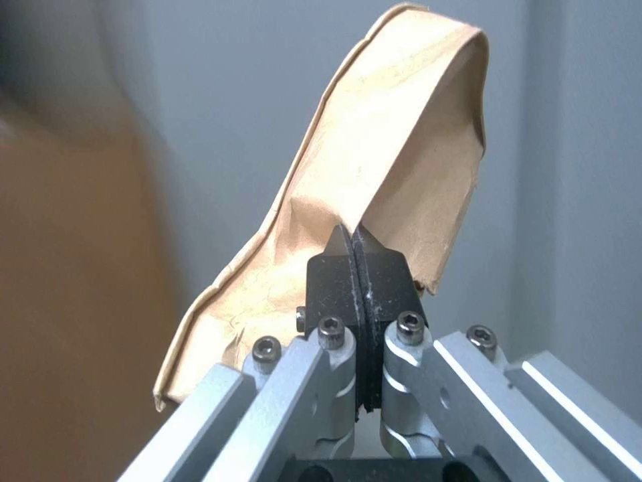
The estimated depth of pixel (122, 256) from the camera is 49.4cm.
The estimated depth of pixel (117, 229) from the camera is 48.3cm.
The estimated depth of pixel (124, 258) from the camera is 49.8cm.
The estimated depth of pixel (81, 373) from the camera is 45.4cm.
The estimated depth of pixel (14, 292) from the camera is 38.1cm.
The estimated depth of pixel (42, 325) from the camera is 40.8cm.
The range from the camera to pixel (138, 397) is 53.5cm.
